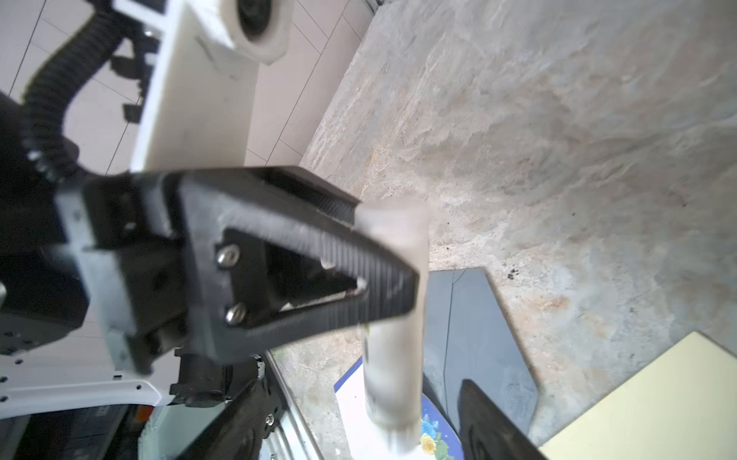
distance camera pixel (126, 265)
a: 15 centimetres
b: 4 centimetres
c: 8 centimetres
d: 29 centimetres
c
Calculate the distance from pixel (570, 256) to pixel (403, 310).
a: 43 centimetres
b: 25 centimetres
b
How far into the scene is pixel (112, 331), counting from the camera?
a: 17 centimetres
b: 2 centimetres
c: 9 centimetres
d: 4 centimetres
c
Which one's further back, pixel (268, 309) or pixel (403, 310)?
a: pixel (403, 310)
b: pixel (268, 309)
b
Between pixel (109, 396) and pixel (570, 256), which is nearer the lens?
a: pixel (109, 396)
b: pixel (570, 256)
b
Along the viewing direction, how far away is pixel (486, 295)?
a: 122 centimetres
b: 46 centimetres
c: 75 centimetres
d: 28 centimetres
d
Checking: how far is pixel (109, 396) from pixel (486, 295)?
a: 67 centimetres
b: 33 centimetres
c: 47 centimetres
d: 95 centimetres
c
